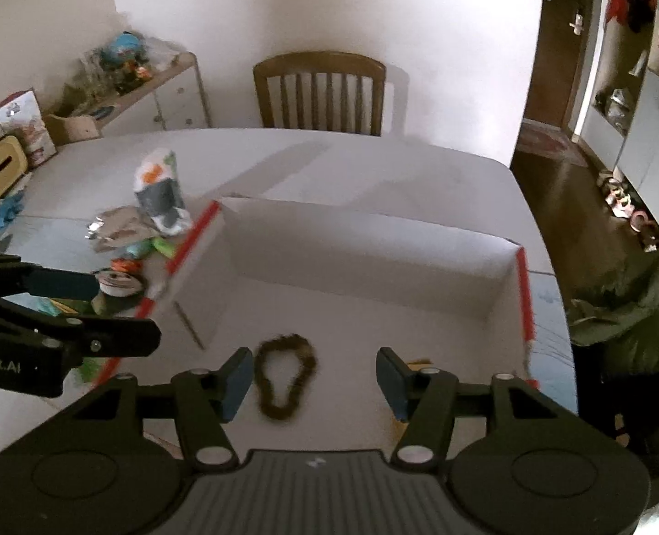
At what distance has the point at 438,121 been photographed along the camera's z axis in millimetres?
1142

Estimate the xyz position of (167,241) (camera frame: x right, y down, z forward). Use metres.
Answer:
(-0.207, -0.034, 0.404)

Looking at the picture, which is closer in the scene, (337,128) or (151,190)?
(151,190)

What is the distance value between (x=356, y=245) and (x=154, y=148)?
0.546 m

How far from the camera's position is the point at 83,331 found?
12.7cm

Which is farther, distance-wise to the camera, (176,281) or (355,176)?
(355,176)

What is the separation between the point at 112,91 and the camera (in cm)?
88.9

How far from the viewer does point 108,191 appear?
0.518 meters

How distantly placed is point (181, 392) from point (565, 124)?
318.2 centimetres

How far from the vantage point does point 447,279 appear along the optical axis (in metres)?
0.293

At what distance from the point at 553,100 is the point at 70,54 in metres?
3.057

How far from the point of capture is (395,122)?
1.187 meters

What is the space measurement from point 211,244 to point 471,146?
3.875 ft

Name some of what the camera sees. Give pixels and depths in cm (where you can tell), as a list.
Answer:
- green jacket [630,297]
- brown bead bracelet [285,380]
- wooden chair [319,91]: 108.7 cm

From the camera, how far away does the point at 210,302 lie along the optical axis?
12.31 inches

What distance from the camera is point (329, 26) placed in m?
0.954

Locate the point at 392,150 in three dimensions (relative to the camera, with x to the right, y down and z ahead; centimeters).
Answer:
(10.8, -19.8, 55.0)
